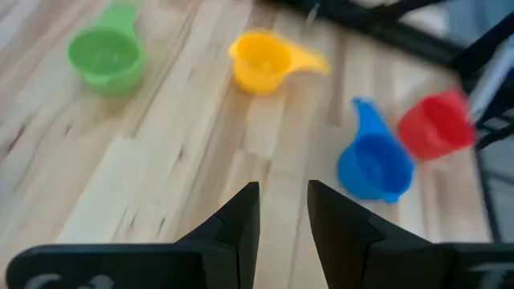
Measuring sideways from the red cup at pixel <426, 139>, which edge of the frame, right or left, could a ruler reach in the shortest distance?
right
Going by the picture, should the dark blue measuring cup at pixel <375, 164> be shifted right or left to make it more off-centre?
right
